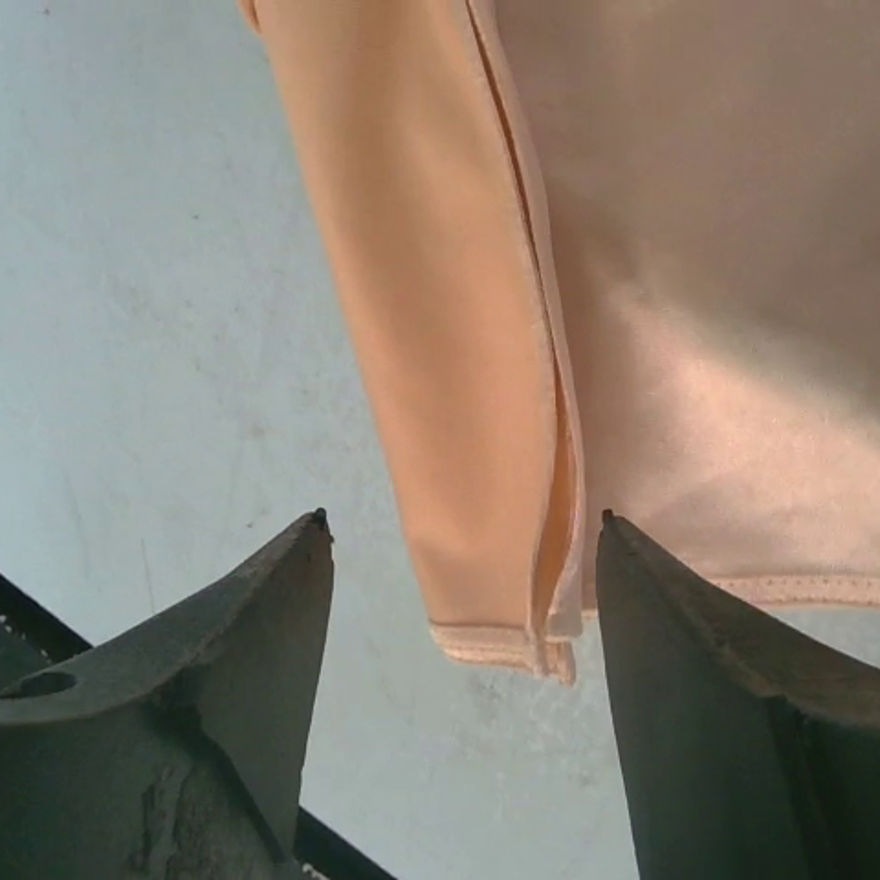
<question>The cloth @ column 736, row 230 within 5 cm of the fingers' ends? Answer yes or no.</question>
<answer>No</answer>
